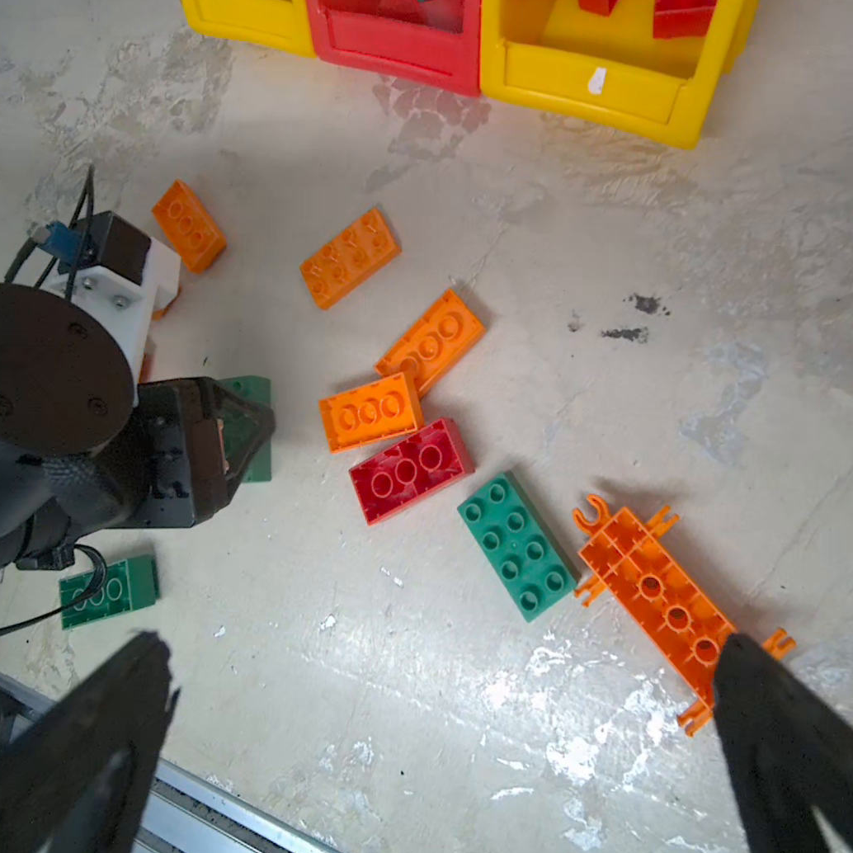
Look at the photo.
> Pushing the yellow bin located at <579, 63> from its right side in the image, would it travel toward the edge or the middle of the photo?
The middle
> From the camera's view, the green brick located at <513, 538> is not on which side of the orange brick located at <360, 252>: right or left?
Left
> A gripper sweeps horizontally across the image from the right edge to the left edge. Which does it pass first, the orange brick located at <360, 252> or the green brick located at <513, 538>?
The green brick
